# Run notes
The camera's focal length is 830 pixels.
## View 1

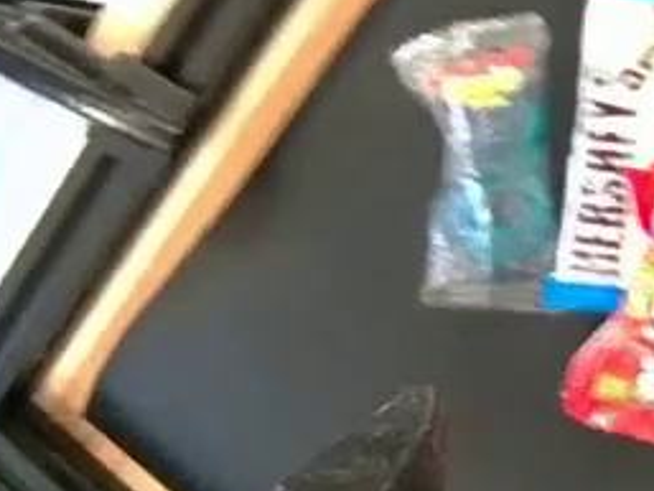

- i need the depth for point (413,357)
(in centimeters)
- The camera is 23 cm from point (413,357).
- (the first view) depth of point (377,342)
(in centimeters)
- Roughly 23 cm.
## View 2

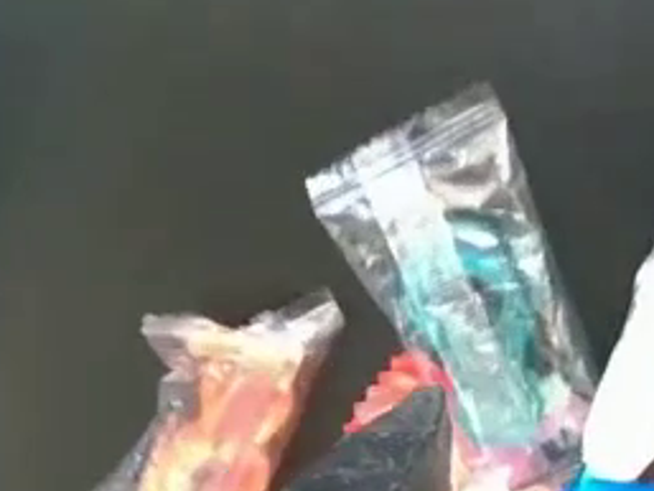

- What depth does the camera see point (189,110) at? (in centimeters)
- 17 cm or so.
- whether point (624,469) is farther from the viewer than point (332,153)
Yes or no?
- No
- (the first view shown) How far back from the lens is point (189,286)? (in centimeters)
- Approximately 26 cm.
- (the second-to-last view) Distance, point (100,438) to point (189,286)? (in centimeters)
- About 6 cm.
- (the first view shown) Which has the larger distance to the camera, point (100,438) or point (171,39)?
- Point (100,438) lies farther out.
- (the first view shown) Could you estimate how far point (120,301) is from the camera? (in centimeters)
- Somewhere near 26 cm.
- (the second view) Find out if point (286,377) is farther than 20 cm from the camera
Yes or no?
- No
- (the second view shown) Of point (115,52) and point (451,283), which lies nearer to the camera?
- That would be point (451,283).
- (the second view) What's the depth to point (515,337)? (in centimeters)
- Somewhere near 15 cm.
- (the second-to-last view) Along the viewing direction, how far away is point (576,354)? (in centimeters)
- Approximately 21 cm.
